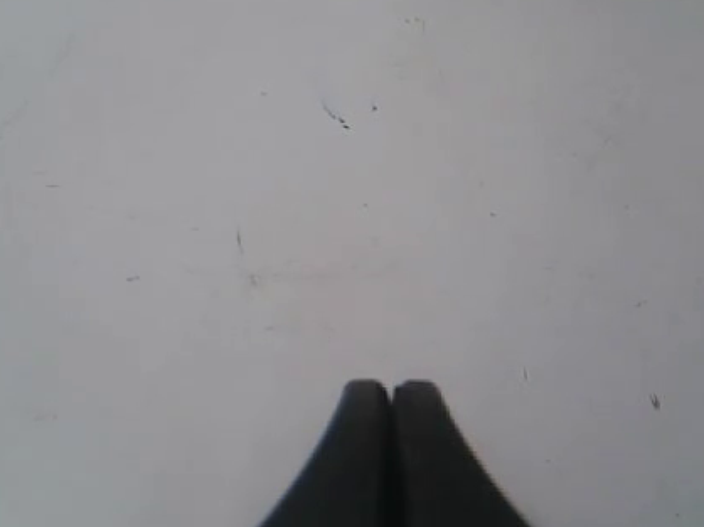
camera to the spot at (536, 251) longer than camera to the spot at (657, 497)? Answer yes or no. yes
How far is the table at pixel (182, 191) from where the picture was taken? 28.2 centimetres, roughly.
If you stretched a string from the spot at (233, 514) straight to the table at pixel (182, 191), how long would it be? It's about 11.3 centimetres.
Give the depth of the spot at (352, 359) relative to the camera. Looks like 25.0 centimetres.
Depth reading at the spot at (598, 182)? Roughly 31.1 centimetres.
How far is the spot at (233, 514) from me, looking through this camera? Depth: 21.7 centimetres.
